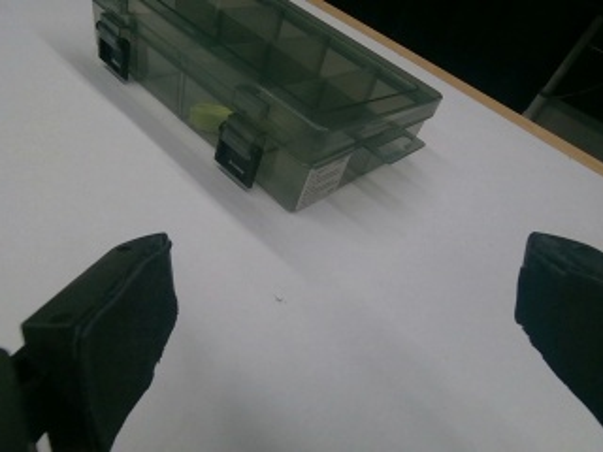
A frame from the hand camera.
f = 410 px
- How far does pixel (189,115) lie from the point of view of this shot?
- About 23.9 cm.
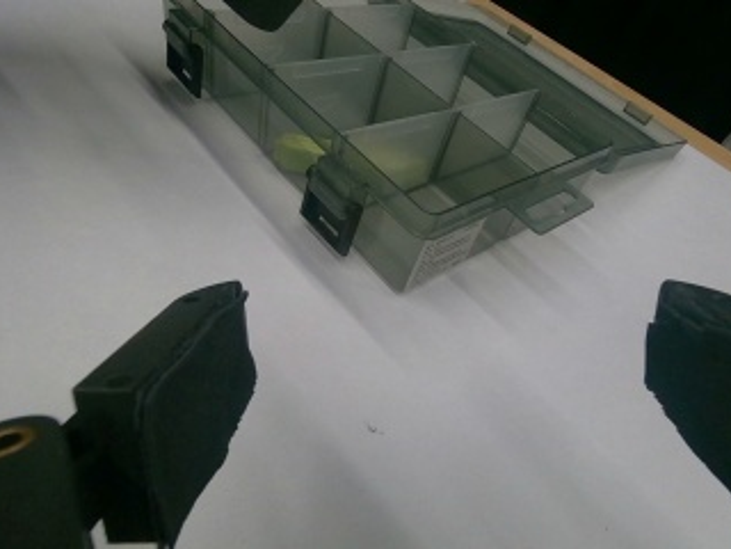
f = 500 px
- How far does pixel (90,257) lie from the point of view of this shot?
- About 17.2 cm.
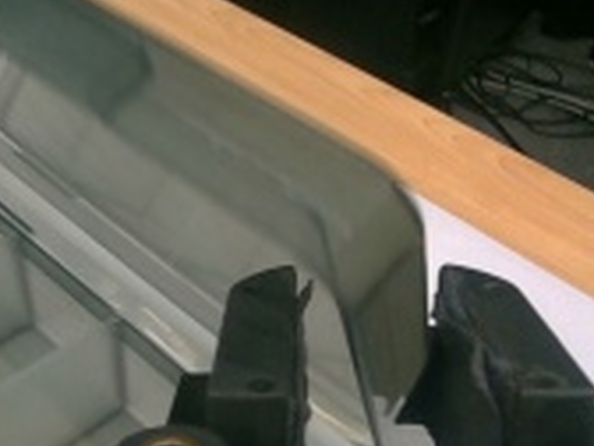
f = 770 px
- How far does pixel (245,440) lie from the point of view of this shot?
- About 7.0 cm.
